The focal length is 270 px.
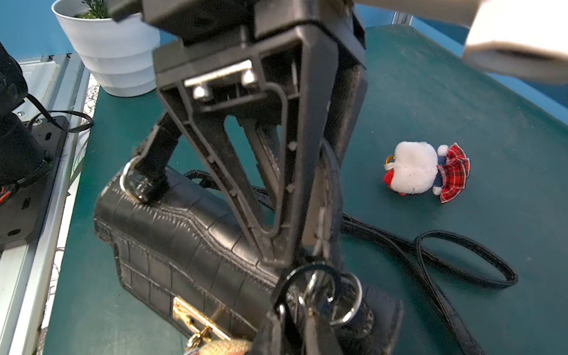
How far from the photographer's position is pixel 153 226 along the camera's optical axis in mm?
152

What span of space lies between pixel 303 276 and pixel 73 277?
25.8cm

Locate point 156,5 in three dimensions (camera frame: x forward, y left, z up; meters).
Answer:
(0.091, 0.042, 0.052)

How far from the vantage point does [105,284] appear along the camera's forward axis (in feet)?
0.84

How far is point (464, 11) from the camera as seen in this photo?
8.9cm

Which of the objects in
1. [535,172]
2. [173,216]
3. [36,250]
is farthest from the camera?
[535,172]

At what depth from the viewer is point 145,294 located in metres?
0.17

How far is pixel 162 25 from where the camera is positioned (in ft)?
0.31

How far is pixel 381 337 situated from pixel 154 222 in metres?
0.13

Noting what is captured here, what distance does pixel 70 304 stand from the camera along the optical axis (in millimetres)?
244

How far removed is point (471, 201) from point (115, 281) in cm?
40.5

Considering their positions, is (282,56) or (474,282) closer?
(282,56)

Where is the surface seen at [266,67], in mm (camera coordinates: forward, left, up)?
(96, 6, 35)

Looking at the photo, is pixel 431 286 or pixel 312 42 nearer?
pixel 312 42

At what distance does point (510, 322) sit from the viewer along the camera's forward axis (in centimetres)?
24.4

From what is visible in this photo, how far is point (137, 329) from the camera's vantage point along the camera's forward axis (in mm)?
233

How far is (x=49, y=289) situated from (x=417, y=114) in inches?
20.70

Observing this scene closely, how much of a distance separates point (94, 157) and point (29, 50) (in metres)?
0.39

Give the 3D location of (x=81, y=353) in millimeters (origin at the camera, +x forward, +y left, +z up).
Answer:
(220, 165, -133)

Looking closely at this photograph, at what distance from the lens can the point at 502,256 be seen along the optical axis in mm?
288

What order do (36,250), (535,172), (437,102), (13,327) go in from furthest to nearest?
(437,102)
(535,172)
(36,250)
(13,327)

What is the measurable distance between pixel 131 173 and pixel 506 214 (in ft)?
1.29

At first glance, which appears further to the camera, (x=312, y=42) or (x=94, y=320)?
(x=94, y=320)
